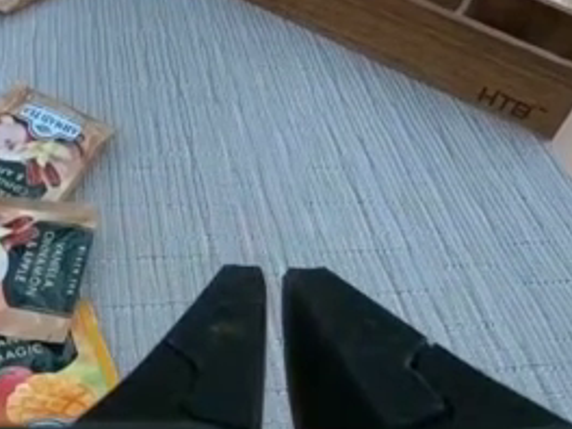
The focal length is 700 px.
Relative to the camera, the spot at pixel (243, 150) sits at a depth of 362 mm.
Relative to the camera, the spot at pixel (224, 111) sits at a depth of 381 mm.
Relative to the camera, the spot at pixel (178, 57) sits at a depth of 405 mm.
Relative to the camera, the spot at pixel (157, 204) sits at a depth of 323 mm.
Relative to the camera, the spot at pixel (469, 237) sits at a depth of 359 mm.
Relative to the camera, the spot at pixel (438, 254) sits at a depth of 347 mm.
